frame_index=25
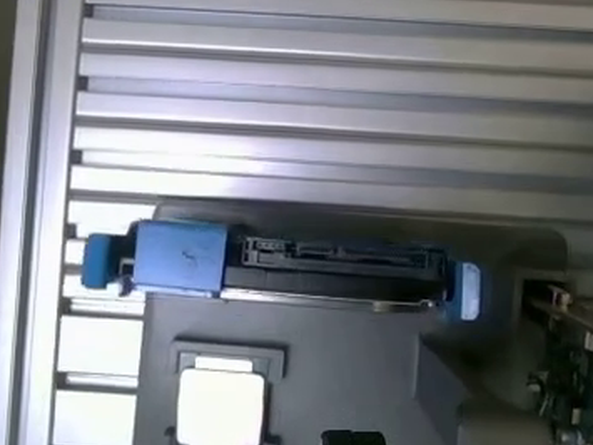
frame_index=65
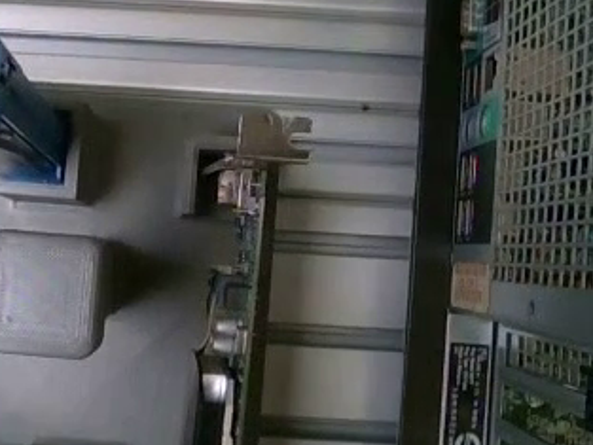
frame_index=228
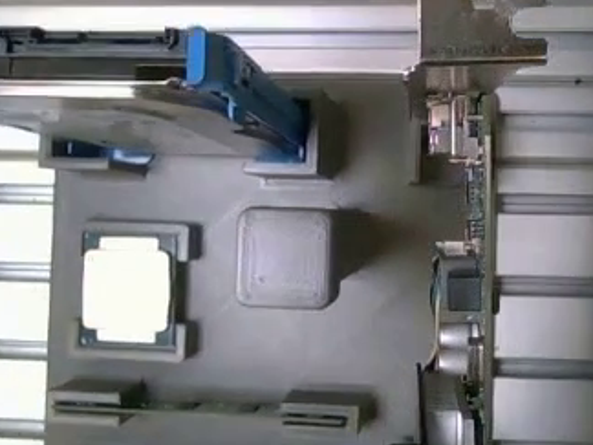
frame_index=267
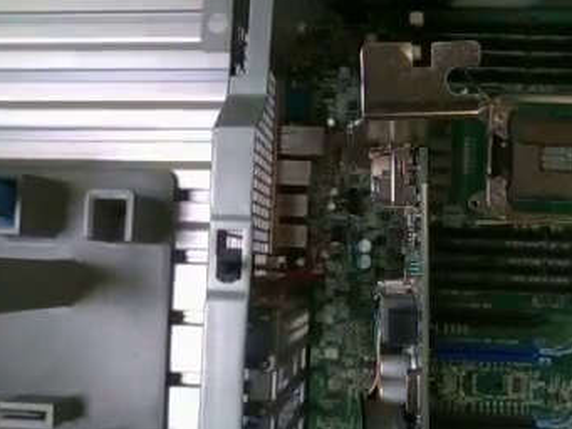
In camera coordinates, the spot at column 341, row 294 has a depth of 396 millimetres.
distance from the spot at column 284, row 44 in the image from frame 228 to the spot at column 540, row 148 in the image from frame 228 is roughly 137 millimetres
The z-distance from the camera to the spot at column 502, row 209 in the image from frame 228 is 337 millimetres.
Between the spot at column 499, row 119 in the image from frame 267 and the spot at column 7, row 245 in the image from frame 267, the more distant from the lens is the spot at column 7, row 245 in the image from frame 267.
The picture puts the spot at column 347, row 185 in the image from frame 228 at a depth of 348 millimetres.
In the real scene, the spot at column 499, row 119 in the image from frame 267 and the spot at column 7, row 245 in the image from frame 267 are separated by 324 millimetres, point to point.
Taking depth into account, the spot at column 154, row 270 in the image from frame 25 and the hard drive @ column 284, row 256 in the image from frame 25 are 38 millimetres apart.
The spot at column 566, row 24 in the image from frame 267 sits 389 millimetres from the camera.
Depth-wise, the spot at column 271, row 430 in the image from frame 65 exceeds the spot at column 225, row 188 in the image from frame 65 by 62 millimetres.
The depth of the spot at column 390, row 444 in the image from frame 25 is 345 millimetres.
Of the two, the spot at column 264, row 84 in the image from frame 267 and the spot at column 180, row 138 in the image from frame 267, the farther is the spot at column 180, row 138 in the image from frame 267.
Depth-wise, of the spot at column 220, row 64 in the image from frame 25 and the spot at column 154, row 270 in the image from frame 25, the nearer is the spot at column 154, row 270 in the image from frame 25.
